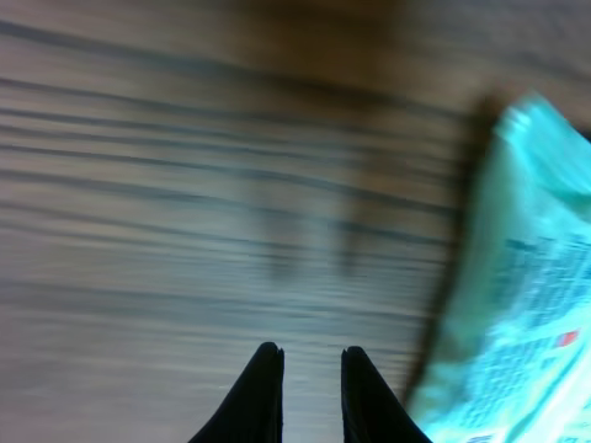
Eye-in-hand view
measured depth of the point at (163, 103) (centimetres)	7.7
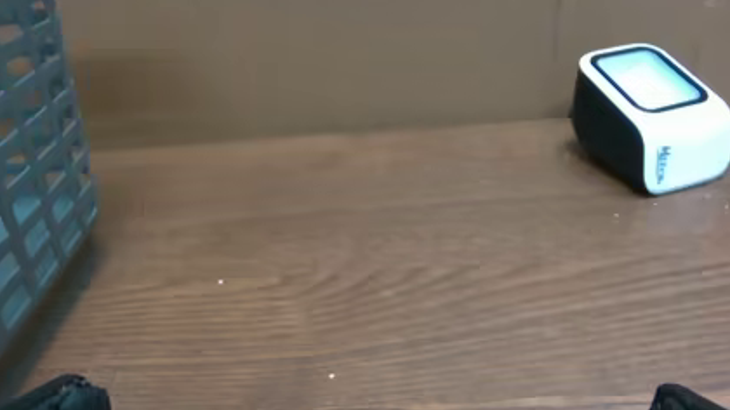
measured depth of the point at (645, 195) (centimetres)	45.7
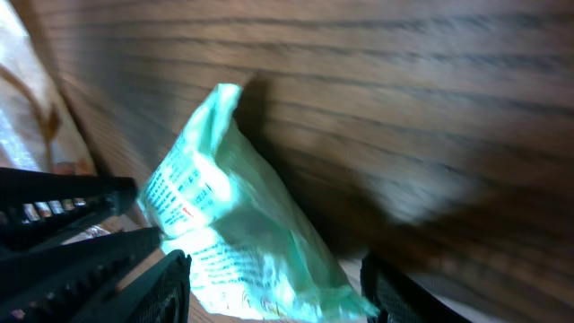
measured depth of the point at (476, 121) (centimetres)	6.1
